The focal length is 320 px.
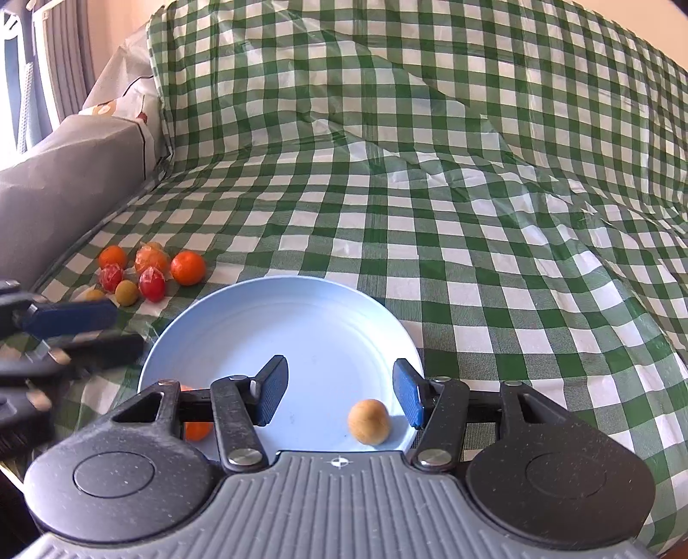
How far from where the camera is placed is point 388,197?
43.8 cm

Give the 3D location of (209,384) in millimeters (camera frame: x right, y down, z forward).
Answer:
(-99, 72, 222)

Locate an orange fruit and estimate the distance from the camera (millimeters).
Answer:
(197, 430), 172 millimeters

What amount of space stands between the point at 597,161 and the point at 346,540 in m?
0.73

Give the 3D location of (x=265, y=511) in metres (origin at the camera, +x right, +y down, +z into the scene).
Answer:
(-0.012, 0.036, 0.042)

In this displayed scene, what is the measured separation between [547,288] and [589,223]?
168 mm

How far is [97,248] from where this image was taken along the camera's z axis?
362 millimetres

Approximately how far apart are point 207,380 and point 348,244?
0.688ft

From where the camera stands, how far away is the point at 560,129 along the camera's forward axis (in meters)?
0.46

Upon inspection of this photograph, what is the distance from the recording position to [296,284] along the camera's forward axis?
0.28 meters

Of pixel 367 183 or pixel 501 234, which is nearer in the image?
pixel 501 234

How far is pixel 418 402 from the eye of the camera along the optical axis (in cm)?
9.0

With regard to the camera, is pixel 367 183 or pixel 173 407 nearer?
pixel 173 407

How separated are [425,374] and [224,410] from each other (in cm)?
18.6

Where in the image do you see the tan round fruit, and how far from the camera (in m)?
[369,420], 0.179 m

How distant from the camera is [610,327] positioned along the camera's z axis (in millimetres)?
242

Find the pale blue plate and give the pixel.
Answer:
(301, 327)

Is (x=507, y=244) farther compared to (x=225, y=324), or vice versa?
(x=507, y=244)

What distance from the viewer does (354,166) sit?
49.0 centimetres

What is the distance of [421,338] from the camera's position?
0.26 metres

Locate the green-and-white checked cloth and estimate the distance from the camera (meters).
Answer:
[430,194], 0.446 meters
